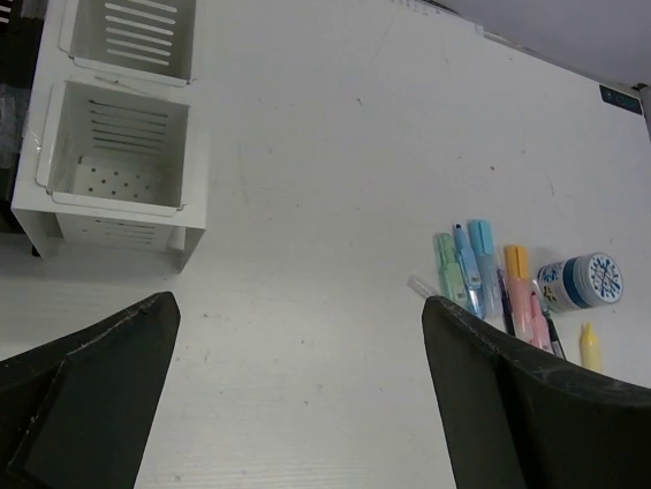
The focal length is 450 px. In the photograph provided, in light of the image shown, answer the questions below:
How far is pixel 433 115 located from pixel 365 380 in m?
0.346

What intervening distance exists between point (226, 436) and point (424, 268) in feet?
0.905

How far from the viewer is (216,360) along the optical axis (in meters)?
0.391

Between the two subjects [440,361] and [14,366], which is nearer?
[14,366]

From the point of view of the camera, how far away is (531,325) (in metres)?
0.548

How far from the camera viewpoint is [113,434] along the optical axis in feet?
0.341

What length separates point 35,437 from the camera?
7.5cm

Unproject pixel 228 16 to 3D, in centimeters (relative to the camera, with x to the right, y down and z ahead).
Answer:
(-10.6, -25.0, 49.6)

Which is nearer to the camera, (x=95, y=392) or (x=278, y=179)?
(x=95, y=392)

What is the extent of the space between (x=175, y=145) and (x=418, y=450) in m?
0.366

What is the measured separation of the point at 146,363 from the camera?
12.4cm

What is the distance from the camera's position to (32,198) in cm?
24.8

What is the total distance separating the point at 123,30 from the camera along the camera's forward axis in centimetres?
35.7

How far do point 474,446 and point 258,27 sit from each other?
1.684 ft

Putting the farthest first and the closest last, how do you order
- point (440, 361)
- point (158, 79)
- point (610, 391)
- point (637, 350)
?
point (637, 350) → point (158, 79) → point (440, 361) → point (610, 391)

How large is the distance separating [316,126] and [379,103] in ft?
0.327

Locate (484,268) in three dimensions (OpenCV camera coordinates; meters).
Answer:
(0.188, 0.028, 0.539)

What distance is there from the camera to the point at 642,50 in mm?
769

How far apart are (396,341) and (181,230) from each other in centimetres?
26.8

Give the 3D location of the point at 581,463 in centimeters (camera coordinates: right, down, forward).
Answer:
(3.5, 3.0, 6.1)

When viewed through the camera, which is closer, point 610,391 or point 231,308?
point 610,391

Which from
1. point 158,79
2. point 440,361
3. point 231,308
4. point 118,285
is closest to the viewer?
point 440,361

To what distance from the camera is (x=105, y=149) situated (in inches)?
14.25
